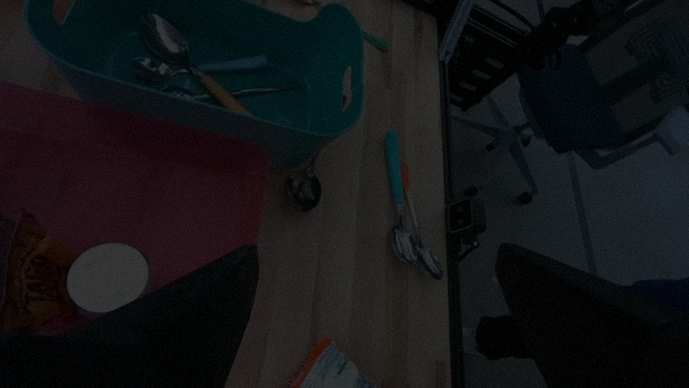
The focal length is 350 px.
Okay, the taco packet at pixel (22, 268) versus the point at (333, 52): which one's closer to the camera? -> The taco packet at pixel (22, 268)
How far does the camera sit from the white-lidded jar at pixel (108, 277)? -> 21.9cm
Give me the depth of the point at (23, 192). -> 30.8cm
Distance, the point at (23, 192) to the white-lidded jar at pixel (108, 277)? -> 17.3cm
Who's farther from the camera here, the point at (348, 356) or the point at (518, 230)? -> The point at (518, 230)
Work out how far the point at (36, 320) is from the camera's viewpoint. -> 21.9cm
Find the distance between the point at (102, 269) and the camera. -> 21.9cm
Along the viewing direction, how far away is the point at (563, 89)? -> 146.1cm
